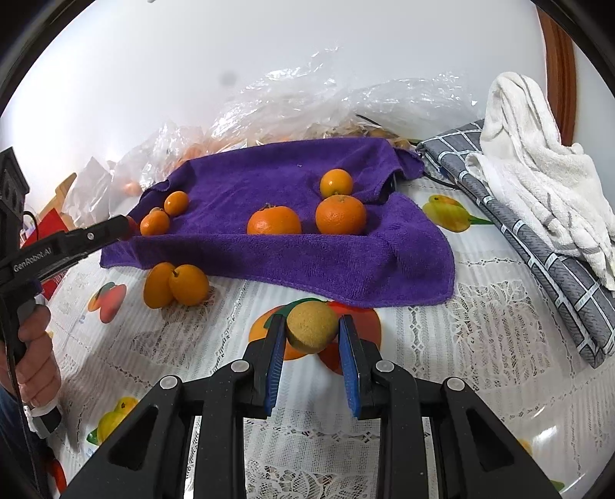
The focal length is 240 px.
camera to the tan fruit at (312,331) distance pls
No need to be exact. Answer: 10cm.
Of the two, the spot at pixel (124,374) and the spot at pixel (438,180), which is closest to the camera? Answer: The spot at pixel (124,374).
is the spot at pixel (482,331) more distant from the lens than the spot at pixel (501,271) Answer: No.
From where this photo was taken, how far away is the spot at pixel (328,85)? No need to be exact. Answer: 29cm.
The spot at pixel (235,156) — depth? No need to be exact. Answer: 33cm.
